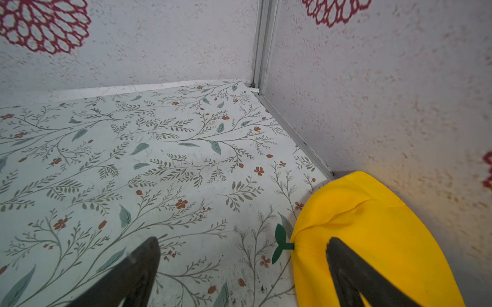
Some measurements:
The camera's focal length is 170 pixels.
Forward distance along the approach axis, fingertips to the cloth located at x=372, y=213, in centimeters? About 8.7 cm.
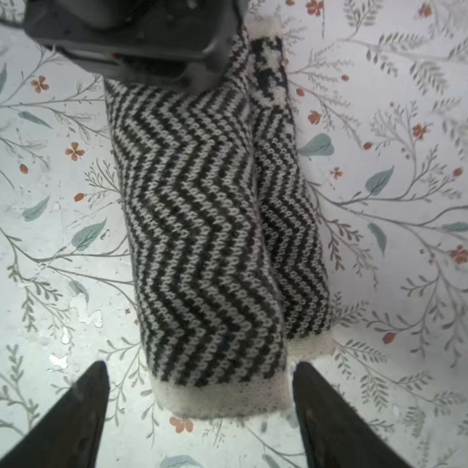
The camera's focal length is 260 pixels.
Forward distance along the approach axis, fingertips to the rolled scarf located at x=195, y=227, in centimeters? About 5.8 cm.
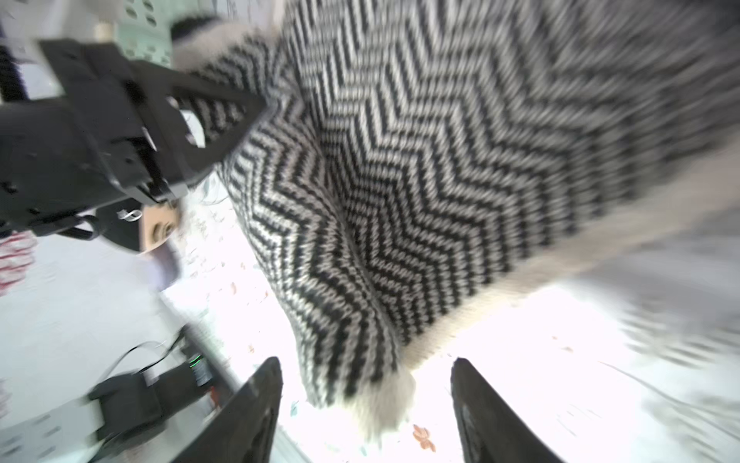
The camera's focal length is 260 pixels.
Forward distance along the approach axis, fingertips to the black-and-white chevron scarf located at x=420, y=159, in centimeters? About 8.0 cm.
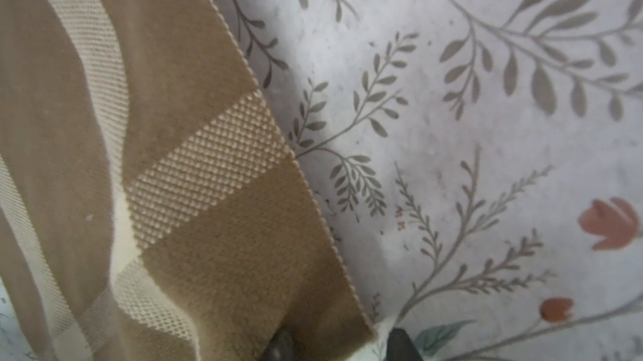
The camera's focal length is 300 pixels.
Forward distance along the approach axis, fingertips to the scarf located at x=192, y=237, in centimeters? About 1.9 cm.
